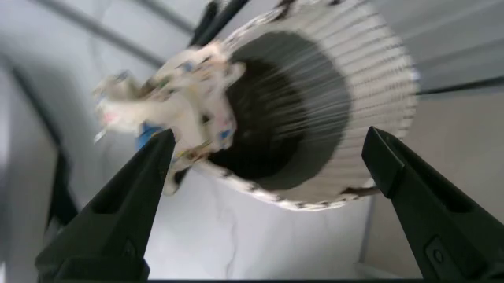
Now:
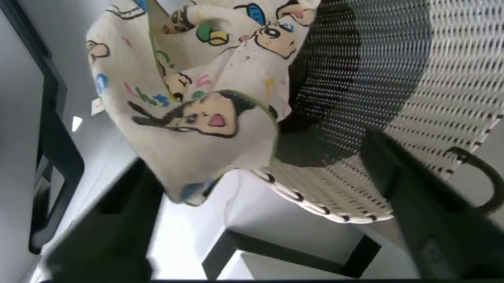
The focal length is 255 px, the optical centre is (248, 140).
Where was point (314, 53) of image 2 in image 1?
[271, 114]
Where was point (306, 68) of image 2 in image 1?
[268, 127]
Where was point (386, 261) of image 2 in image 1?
out of view
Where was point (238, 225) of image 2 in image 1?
out of view
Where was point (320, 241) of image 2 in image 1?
out of view
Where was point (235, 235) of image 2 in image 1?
out of view
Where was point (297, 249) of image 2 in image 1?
out of view
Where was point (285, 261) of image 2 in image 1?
out of view
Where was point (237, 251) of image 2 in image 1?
out of view
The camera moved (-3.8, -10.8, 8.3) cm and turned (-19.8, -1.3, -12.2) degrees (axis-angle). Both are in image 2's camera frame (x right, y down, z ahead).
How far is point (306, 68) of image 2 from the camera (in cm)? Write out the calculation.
Same point in image 1: (268, 127)
Lens distortion: small
Corrected for the turn = (268, 127) rotated by (19.8, 1.3, 12.2) degrees = (288, 40)
Disparity in y = 40 - 68 = -28 px
Pixels from centre = 40 - 140 = -100 px
Depth = (focal length * move down - pixels from centre * move ahead) / disparity = (255 * (-10.8) - (-100) * 8.3) / (-28) = (-2754 - (-830)) / (-28) = -1924 / (-28) = 68.7 cm
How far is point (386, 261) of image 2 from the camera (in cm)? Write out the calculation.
Same point in image 1: out of view, so can't triangulate
Depth ≈ 113.4 cm
